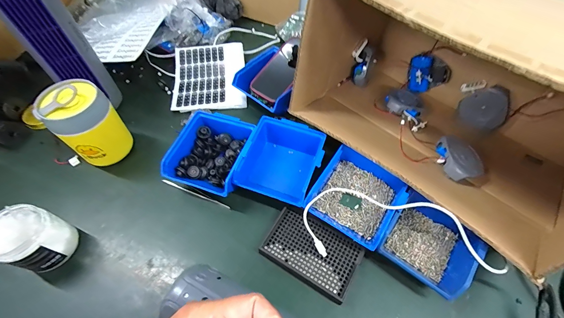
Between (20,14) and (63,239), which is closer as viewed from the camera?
(63,239)

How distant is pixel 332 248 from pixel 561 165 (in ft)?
1.425

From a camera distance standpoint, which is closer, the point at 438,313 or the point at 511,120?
the point at 438,313

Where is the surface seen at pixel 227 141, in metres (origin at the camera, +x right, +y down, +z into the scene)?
(-0.100, -0.032, 0.508)

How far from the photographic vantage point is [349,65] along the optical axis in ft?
1.903

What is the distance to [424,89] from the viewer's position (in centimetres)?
57.7

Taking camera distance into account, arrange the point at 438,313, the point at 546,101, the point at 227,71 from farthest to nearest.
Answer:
the point at 227,71, the point at 546,101, the point at 438,313

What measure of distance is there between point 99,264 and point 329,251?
0.348 metres

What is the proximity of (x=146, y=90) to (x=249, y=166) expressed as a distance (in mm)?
327

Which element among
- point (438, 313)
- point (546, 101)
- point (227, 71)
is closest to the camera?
point (438, 313)

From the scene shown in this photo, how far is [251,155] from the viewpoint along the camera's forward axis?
0.514 meters

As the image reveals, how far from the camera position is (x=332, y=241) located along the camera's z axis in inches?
16.25

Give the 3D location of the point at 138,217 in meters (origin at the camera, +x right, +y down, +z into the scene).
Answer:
(-0.240, 0.098, 0.459)

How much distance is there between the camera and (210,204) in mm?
457

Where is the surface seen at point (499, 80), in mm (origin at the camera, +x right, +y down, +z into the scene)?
(399, -144, 506)

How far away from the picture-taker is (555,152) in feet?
1.577

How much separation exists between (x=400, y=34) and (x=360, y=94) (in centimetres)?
13.9

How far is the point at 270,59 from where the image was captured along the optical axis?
0.578m

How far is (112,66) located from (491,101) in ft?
2.609

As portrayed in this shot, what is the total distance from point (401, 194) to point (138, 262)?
1.318ft

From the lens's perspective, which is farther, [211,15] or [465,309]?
[211,15]

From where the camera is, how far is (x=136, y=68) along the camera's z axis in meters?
0.672

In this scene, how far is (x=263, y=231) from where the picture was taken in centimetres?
43.5
